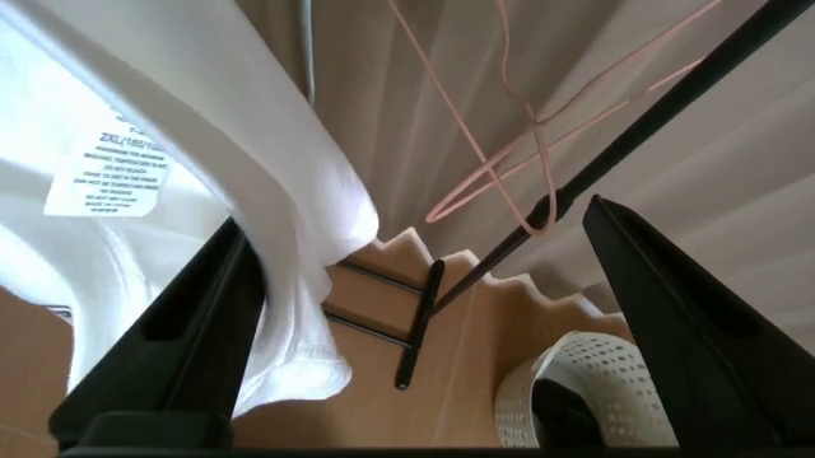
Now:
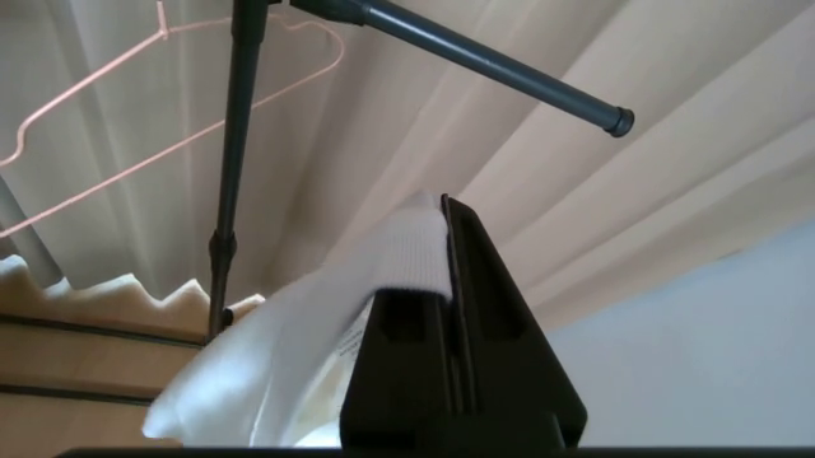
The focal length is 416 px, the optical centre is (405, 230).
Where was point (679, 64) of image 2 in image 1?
out of view
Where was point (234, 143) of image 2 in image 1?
[664, 108]
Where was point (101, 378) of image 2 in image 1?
[335, 309]
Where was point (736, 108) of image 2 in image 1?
out of view
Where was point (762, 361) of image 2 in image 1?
out of view
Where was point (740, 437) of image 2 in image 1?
out of view
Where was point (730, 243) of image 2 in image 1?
out of view
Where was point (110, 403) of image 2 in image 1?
[340, 332]
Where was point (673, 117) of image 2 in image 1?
out of view
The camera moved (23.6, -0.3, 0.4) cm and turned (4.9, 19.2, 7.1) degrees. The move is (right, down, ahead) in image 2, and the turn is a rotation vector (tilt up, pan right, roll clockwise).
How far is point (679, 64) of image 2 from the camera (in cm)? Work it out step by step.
In image 1: out of view, so can't triangulate
Depth by eye ≈ 53.7 cm
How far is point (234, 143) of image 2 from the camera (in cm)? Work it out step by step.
In image 1: (664, 108)
Lens distortion: small
Corrected for the turn = (664, 108) rotated by (-4.9, -19.2, -7.1) degrees = (484, 140)
Disparity in x = 484 - 234 = 250 px
Pixels from centre = 484 - 405 = 79 px
Depth = (focal length · move right - pixels from centre · move ahead) / disparity = (416 · 23.6 - 79 · 0.4) / 250 = (9817.6 - 31.6) / 250 = 9786 / 250 = 39.1 cm
